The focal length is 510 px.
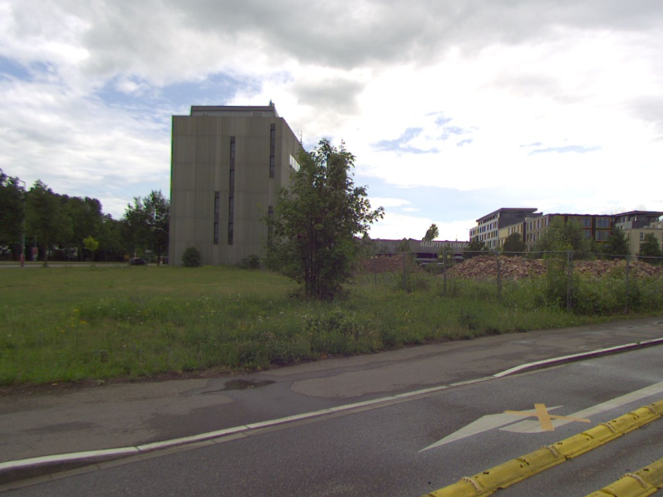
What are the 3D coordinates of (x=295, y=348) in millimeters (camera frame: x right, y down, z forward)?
(-544, 1480, 7939)

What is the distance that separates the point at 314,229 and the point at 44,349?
9763 millimetres

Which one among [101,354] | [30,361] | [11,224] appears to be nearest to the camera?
[30,361]

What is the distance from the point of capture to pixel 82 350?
297 inches

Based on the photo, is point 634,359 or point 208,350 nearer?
point 208,350

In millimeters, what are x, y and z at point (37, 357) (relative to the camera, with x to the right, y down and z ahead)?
(-3884, 1405, 7056)

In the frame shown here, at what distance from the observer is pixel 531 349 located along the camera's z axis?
358 inches

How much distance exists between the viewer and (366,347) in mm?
8759

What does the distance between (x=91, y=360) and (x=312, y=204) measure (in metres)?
9.78

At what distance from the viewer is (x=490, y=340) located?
1004cm

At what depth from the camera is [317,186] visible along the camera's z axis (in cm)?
1649

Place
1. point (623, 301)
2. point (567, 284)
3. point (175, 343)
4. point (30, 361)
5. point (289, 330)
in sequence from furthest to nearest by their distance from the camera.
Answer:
1. point (623, 301)
2. point (567, 284)
3. point (289, 330)
4. point (175, 343)
5. point (30, 361)

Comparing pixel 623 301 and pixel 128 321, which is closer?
pixel 128 321

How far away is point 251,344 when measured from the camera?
25.5ft

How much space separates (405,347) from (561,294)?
24.8 feet

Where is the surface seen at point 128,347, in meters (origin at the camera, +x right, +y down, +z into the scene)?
(-2.90, 1.36, 7.54)

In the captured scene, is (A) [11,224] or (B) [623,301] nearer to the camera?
(B) [623,301]

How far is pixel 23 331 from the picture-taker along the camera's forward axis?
9.67 meters

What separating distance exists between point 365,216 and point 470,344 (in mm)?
8194

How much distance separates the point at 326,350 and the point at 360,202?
365 inches

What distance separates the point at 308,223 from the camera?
17.8 metres

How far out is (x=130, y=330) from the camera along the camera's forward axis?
32.5 ft

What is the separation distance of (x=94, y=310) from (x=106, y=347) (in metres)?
4.42
